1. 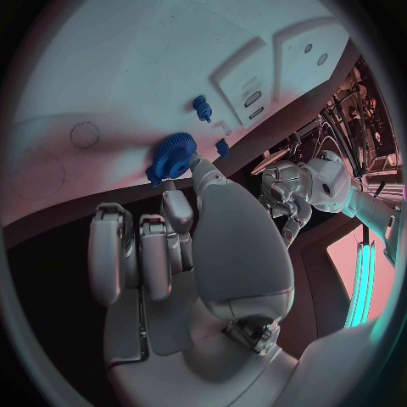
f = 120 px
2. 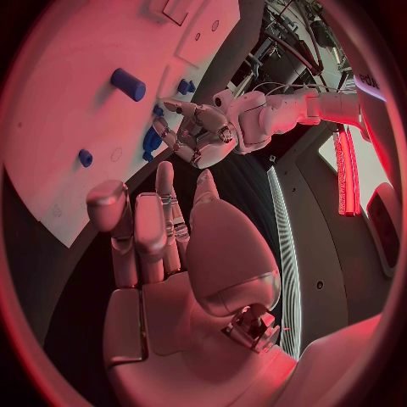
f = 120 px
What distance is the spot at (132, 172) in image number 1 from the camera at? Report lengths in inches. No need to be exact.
5

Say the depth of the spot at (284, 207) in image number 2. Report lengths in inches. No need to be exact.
69

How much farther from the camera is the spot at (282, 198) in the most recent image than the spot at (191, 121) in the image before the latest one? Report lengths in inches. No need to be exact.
70

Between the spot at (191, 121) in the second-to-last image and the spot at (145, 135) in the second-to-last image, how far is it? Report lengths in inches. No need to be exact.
2

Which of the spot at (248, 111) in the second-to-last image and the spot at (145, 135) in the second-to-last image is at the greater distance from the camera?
spot at (248, 111) in the second-to-last image

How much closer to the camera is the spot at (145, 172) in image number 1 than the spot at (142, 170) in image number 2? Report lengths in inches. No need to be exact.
7

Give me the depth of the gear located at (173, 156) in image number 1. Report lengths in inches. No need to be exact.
5

